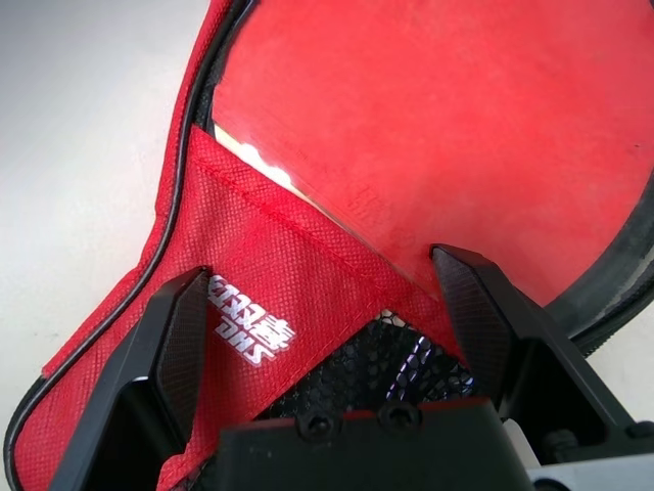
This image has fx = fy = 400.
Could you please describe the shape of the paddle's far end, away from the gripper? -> It has a rounded, curved outline.
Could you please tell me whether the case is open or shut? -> Open
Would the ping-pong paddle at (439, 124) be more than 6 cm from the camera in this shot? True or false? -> true
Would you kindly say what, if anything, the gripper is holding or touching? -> It seems to be touching the red case
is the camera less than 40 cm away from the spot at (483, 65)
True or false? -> true
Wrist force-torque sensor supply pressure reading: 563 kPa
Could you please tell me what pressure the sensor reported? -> 563 kPa
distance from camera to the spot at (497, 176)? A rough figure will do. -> 14 cm or so.
